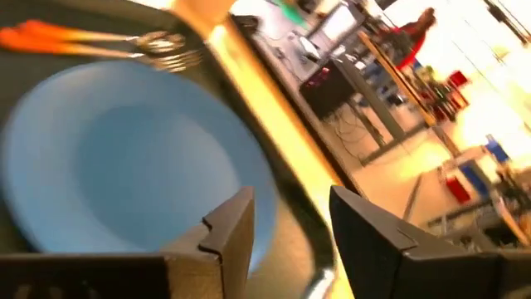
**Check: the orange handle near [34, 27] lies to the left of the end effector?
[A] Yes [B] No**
A

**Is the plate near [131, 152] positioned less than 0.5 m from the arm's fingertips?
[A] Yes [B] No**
A

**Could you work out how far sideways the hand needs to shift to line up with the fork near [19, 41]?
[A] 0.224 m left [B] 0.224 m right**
A

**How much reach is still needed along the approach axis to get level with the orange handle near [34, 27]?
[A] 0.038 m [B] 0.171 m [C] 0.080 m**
B

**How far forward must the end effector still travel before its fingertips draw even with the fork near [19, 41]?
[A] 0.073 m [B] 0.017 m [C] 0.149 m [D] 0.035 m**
C

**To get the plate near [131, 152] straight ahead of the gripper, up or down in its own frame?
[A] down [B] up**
A

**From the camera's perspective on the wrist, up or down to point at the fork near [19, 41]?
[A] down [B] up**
B

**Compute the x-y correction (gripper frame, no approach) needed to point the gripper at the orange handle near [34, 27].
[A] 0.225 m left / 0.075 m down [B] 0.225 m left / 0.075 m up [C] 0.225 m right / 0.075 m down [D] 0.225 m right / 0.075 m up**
B

